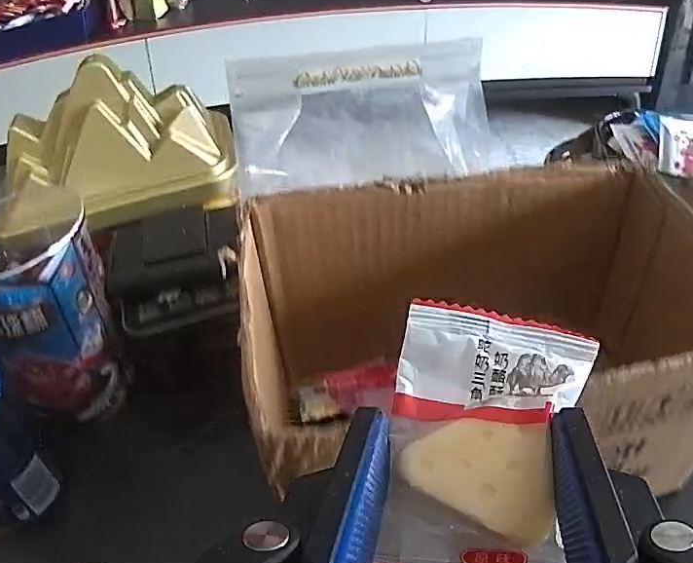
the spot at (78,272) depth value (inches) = 13.5
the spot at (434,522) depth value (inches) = 4.3
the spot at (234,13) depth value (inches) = 50.1
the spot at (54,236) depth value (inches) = 15.6
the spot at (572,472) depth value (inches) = 3.7
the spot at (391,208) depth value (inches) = 12.7
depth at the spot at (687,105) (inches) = 66.0
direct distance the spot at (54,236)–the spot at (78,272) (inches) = 3.1
